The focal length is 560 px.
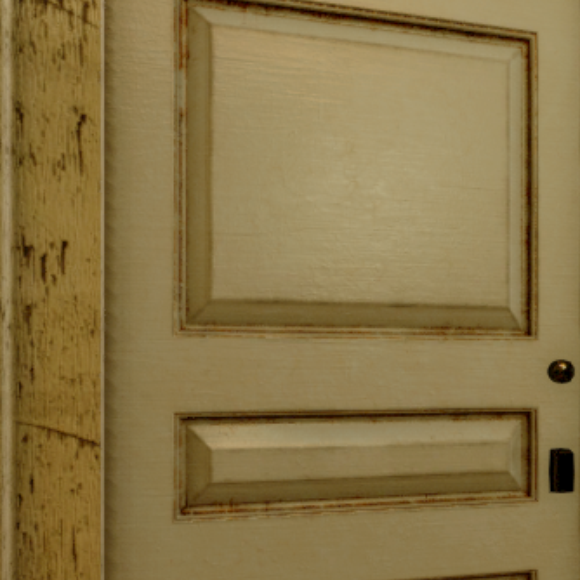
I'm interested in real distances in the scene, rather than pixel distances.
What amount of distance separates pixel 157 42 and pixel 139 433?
78cm

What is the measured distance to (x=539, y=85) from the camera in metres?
1.38

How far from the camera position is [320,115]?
1.24 meters

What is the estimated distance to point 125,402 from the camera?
1068 mm

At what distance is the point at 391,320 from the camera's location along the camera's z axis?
1.23 m

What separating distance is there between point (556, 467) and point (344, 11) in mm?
1112

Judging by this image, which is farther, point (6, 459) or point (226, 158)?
point (226, 158)

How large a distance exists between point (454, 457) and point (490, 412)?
14 cm

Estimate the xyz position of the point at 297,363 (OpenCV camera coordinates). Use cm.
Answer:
(2, 16, 115)

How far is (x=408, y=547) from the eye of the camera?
1.15m

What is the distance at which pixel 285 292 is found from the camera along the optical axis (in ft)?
3.84

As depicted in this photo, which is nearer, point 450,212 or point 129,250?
point 129,250

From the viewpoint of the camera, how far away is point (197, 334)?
112 cm

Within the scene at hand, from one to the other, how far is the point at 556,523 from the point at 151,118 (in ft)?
4.11

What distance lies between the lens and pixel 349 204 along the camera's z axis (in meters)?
1.23

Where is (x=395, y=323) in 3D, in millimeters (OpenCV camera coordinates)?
(231, 81, 1234)

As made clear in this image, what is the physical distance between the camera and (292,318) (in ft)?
3.88

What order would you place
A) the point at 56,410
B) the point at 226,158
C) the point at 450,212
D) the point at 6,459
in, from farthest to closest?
the point at 450,212 → the point at 226,158 → the point at 56,410 → the point at 6,459

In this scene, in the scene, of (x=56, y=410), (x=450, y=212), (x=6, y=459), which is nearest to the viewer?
(x=6, y=459)

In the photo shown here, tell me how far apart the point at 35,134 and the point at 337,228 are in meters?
0.61

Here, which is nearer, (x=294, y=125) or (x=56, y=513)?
(x=56, y=513)

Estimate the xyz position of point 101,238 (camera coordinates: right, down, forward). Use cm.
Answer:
(-35, -9, 106)

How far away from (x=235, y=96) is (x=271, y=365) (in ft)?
1.83
